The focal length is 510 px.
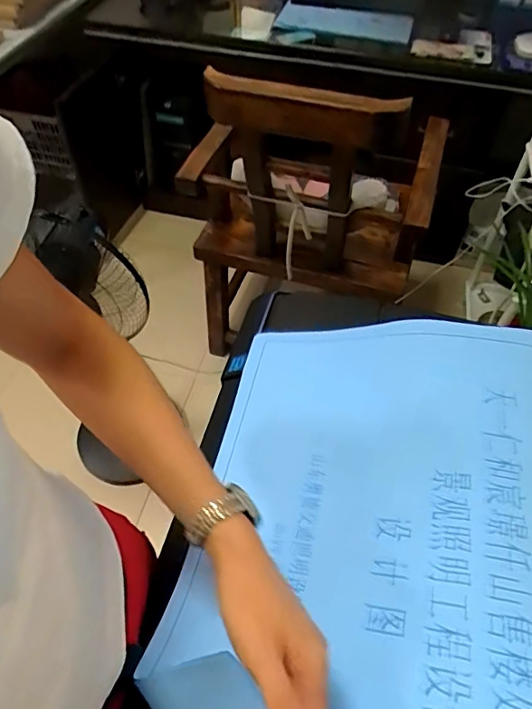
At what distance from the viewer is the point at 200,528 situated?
1.230 ft

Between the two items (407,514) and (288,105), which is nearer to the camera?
(407,514)

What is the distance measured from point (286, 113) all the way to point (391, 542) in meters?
0.817

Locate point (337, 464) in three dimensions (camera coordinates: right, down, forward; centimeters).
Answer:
(7.8, 12.1, 56.7)

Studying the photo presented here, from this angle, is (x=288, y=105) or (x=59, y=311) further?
(x=288, y=105)

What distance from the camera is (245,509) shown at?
390mm

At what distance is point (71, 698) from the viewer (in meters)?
0.348

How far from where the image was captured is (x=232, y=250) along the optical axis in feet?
4.611

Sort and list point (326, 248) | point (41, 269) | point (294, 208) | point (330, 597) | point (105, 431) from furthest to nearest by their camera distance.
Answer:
point (326, 248)
point (294, 208)
point (330, 597)
point (105, 431)
point (41, 269)

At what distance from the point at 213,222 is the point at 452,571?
4.316ft

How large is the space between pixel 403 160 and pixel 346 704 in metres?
1.601

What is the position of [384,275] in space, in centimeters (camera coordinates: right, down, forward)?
(31.5, -21.1, 137.1)

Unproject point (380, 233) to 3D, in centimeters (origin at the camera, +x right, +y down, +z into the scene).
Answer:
(33.0, -34.8, 148.0)

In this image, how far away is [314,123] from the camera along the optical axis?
99.0 cm

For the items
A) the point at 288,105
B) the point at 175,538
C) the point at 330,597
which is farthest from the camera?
the point at 288,105

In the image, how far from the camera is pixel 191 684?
37.6cm

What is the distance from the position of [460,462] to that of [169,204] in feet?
6.549

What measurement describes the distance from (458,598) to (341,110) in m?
0.826

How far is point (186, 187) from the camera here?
1261 millimetres

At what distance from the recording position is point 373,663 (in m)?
0.433

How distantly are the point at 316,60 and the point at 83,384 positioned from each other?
1.447 metres

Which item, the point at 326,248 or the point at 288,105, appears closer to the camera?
the point at 288,105

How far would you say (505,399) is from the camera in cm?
55.7
